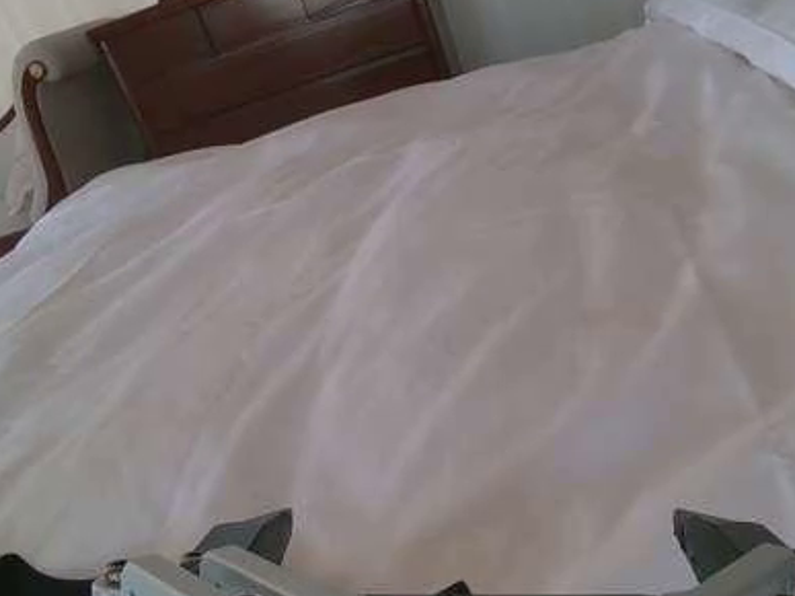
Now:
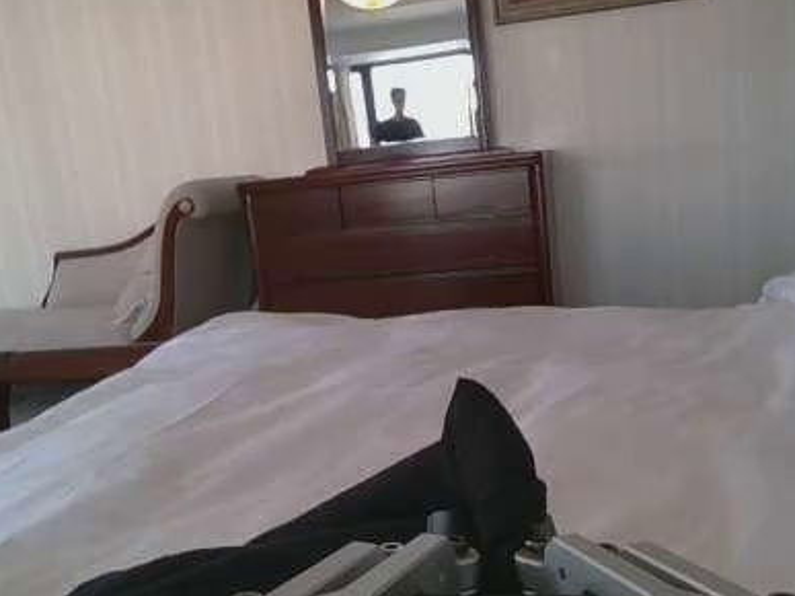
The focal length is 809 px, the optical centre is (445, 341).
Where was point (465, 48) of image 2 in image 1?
out of view
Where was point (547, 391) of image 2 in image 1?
[412, 173]
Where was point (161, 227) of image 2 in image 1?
[19, 99]
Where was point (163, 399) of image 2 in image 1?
[31, 281]
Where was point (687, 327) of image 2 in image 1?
[561, 69]
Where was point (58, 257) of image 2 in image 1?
out of view
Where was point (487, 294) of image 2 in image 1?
[383, 87]
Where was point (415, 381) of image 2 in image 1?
[283, 195]
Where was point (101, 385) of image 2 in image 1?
out of view
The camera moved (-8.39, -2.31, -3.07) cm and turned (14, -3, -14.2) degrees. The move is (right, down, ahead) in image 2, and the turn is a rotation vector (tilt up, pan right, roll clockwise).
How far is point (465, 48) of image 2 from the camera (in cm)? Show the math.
Match in image 1: out of view, so can't triangulate
Depth ≈ 317.2 cm
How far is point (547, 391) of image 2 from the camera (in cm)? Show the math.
Match in image 1: (412, 173)
Lens distortion: small
Corrected for the turn = (412, 173) rotated by (-14, 3, 14.2) degrees = (472, 373)
Disparity in x = 472 - 547 = -75 px
Pixels from centre = 472 - 445 = 27 px
Depth = (focal length · move right - pixels from centre · move ahead) / disparity = (809 · (-8.39) - 27 · (-3.07)) / (-75) = (-6787.51 - (-82.89)) / (-75) = -6704.62 / (-75) = 89.4 cm
